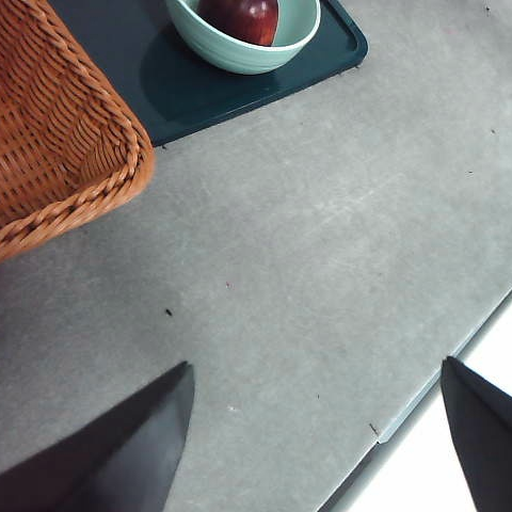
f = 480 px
Q1. Should the jaws be shifted right to match up with the mint-green bowl near (x=229, y=53)?
A1. No

Q2. How far should the end effector advance along its axis to be level with the mint-green bowl near (x=229, y=53) (centimeters)? A rough figure will do. Reply in plain English.
A2. The remaining forward travel before the fingers are even with the mint-green bowl near (x=229, y=53) is 27 centimetres.

Q3. Homework: in the wrist camera image, how far above or below the gripper axis is the mint-green bowl near (x=229, y=53) (centimeters)? A rough figure will do. Reply in plain English.
A3. Measured in the wrist cam image, the mint-green bowl near (x=229, y=53)'s vertical distance from the end effector's aim line is 9 centimetres up.

